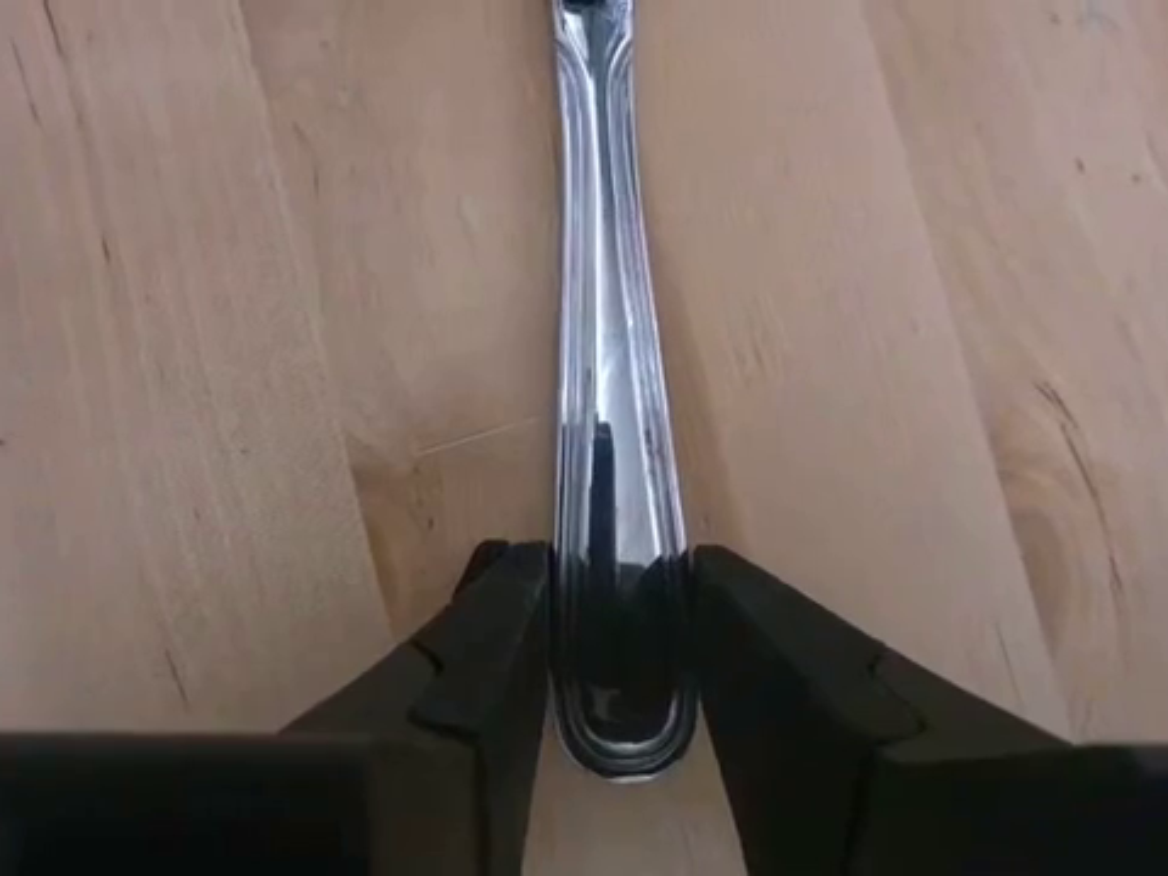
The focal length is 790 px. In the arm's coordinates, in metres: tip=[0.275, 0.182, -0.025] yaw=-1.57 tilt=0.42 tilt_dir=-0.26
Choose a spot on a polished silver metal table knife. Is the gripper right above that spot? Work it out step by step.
Polished silver metal table knife: pixel (607, 366)
Spot straight below the gripper: (631, 576)
Error right in the image ≈ -0.004 m
Error up in the image ≈ 0.028 m
Image right, in the arm's axes = (cos(yaw), sin(yaw)) = (cos(-1.57), sin(-1.57)) = (0.001, -1.000)
Image up, in the arm's axes = (-sin(yaw), cos(yaw)) = (1.000, 0.001)
Move = error right × image right + error up × image up = -0.004 × (0.001, -1.000) + 0.028 × (1.000, 0.001) = (0.028, 0.004) m
Goal = tip + move = (0.275, 0.182) + (0.028, 0.004) = (0.303, 0.186) m
Distance to move = √(0.028² + 0.004²) = 0.028 m
Lined up (within 0.02 m)? 0.028 ≥ 0.02, so no
